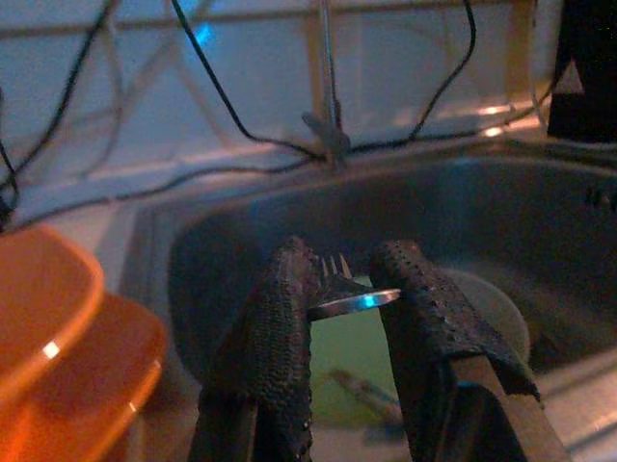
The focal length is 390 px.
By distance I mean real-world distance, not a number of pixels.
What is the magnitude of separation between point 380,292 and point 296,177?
1.484ft

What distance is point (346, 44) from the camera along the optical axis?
538 mm

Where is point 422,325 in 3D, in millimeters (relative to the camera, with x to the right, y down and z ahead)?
(19, 16, 68)

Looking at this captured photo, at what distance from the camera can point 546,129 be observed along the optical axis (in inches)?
22.94

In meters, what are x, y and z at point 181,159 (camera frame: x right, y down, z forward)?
(-0.174, -0.098, 0.529)

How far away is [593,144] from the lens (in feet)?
1.687

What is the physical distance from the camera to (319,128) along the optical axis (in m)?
0.498

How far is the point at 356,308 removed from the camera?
7.7 cm

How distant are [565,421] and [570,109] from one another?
0.530 meters

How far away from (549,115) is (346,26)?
1.037 feet

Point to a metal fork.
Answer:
[338, 289]

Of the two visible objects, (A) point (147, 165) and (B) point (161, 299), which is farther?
(A) point (147, 165)

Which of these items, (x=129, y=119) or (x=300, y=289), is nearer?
(x=300, y=289)

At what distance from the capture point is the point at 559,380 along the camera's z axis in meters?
0.165

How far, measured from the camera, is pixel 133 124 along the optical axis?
0.492 meters

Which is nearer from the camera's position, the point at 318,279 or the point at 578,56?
the point at 318,279

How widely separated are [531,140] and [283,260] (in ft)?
1.950

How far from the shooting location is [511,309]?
372 mm
